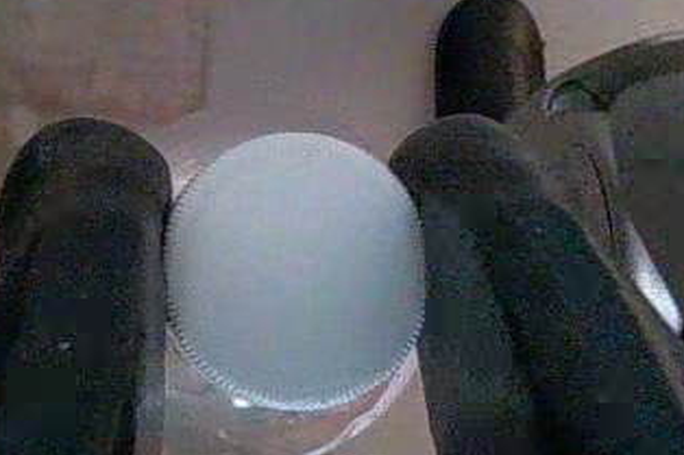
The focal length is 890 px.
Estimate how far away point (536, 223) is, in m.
0.075
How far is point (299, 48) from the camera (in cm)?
64.3
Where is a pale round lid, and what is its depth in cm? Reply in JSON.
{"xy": [295, 244], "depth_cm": 9.0}
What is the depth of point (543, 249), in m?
0.071
